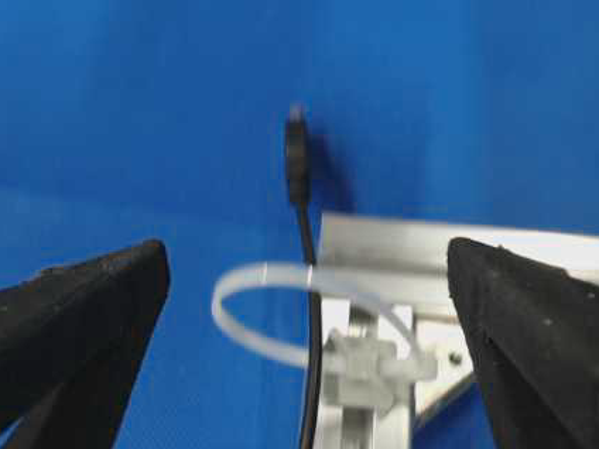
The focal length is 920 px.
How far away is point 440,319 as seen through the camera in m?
0.261

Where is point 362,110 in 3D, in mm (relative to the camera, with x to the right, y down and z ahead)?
(23, -42, 336)

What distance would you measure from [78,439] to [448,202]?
0.208 meters

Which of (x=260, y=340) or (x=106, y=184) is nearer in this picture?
(x=260, y=340)

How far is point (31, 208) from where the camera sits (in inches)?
12.08

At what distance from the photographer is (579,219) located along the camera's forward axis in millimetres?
314

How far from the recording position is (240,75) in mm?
343

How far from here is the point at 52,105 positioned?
332mm

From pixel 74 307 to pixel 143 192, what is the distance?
20.1 centimetres

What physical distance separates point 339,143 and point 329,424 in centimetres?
11.8

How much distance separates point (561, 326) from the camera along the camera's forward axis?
0.321ft

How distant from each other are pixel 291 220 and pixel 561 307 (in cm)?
20.6

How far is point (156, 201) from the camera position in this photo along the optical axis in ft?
1.019

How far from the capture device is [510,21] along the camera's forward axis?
0.364 m

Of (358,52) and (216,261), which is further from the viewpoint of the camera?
(358,52)

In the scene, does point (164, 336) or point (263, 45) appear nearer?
point (164, 336)

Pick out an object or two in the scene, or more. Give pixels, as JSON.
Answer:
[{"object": "wire", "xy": [315, 333]}]

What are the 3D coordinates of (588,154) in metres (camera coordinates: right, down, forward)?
(0.105, -0.025, 0.330)
